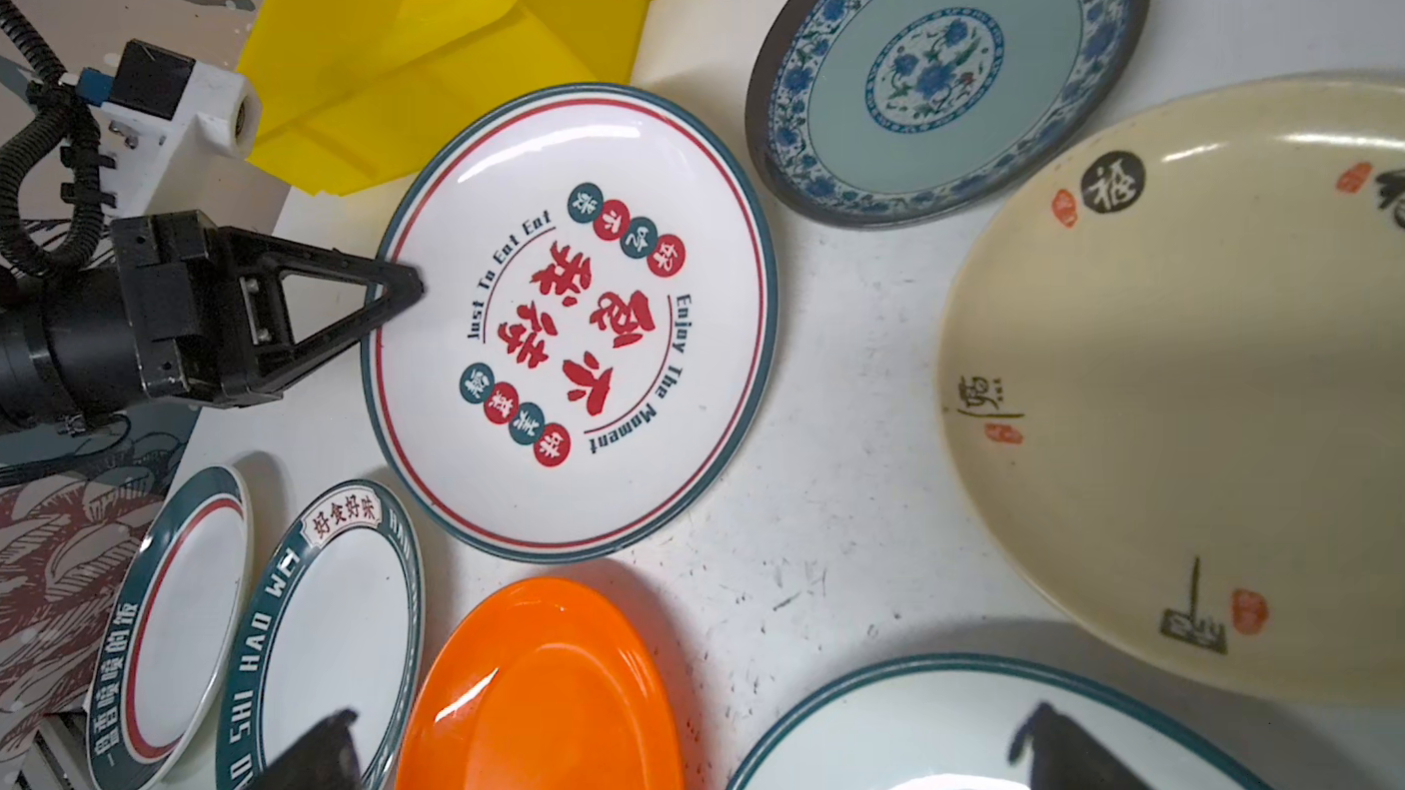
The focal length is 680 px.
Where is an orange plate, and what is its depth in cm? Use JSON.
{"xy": [542, 771], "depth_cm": 26.6}
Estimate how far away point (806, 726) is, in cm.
19.8
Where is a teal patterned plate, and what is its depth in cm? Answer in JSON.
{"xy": [954, 35], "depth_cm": 26.8}
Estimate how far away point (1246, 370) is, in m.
0.182
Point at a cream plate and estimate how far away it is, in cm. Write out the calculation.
Location: (1301, 343)
Edge pixels: (1297, 79), (1297, 697)
Apparent size = 697 - 79 = 618 px
Physical size: about 14.9 cm
Depth = focal length * physical size / apparent size = 680 * 14.9 / 618 = 16.4 cm
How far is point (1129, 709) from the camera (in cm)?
15.9
